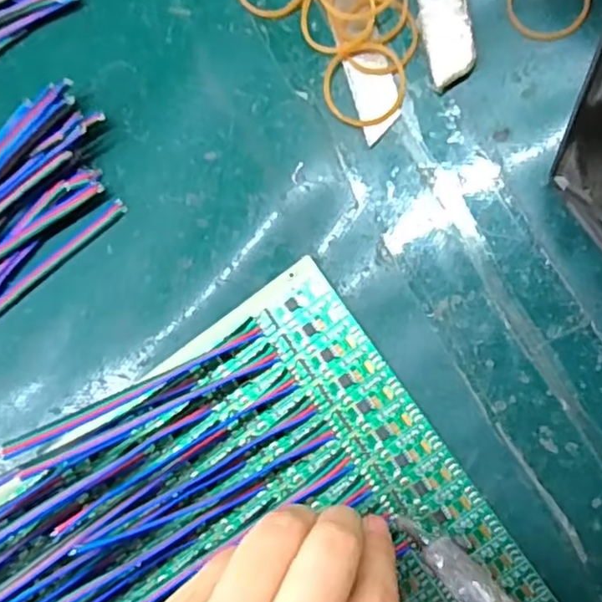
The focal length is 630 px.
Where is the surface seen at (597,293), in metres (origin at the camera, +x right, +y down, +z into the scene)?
(0.110, -0.003, 0.219)

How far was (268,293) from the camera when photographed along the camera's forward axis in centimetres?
25.1

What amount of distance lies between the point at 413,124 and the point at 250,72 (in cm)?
7.1

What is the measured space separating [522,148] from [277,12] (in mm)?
116

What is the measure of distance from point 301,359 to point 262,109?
10.3cm

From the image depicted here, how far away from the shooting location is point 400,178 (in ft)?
0.80

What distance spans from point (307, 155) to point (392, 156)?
3.4 centimetres

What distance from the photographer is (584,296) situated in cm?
22.0

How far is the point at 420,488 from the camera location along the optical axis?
230 millimetres

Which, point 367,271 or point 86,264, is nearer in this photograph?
point 367,271

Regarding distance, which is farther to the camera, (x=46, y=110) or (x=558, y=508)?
(x=46, y=110)

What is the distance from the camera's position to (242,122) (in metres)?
0.26

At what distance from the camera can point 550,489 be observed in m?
0.22

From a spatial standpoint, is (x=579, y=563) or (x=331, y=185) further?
(x=331, y=185)

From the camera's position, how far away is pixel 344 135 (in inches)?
9.79

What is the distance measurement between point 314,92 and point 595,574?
0.685 feet

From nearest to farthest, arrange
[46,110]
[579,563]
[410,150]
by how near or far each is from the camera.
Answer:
[579,563]
[410,150]
[46,110]

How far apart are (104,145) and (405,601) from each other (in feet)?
0.71

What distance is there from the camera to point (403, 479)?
0.764 feet

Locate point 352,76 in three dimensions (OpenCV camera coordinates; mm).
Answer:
(21, -90, 249)

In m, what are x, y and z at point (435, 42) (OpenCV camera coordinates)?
(0.053, -0.101, 0.238)

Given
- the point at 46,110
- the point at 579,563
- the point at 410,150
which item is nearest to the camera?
the point at 579,563

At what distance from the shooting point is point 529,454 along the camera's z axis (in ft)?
0.72
